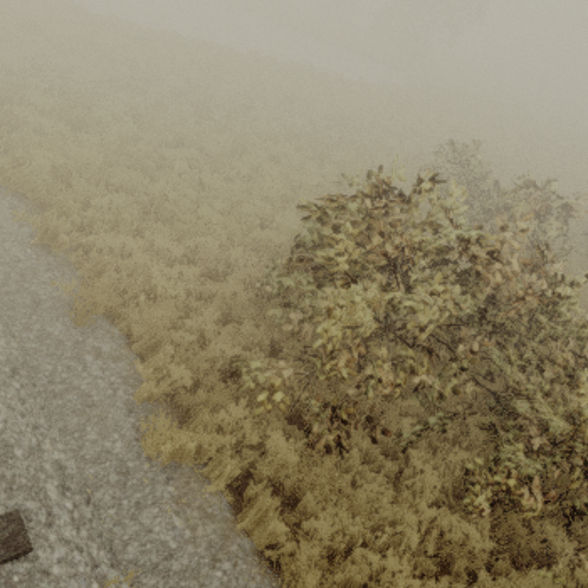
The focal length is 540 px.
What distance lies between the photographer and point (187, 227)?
10.8 meters

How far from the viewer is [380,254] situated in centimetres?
639

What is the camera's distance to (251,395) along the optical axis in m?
7.65

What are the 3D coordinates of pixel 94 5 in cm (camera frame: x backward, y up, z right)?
(-2778, 1472, -991)

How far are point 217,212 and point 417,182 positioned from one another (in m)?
6.08

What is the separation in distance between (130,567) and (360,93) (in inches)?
983

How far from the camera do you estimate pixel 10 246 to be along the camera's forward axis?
869 cm

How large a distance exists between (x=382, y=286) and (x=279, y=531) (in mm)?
2919

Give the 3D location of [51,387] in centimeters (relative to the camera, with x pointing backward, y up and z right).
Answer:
(-672, -98, -263)

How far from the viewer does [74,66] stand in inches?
653

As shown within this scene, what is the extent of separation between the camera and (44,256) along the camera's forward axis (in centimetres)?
877

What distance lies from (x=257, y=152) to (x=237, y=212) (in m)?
3.69

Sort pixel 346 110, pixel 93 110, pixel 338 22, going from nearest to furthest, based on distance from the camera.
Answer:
pixel 93 110
pixel 346 110
pixel 338 22

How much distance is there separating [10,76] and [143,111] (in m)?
3.52

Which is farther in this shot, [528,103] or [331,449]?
[528,103]

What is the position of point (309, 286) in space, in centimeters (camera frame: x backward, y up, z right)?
(-661, 12, 23)

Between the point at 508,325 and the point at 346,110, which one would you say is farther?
the point at 346,110

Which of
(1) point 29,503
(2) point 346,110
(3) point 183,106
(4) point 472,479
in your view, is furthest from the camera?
(2) point 346,110

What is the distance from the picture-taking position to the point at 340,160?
16.5 meters

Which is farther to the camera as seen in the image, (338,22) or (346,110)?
(338,22)

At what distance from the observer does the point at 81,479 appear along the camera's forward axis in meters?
5.86

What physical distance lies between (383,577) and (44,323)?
200 inches

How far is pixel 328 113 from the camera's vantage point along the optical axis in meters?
21.0
